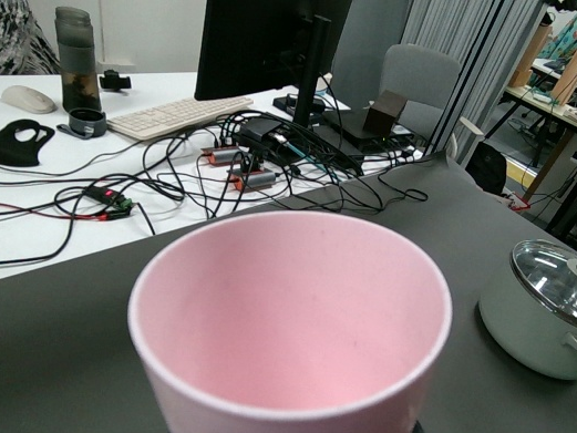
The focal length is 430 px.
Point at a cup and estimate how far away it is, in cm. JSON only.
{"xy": [294, 354], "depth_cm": 14.6}
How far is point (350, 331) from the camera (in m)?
0.14
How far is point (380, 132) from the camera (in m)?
1.24
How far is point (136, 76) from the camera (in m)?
1.22
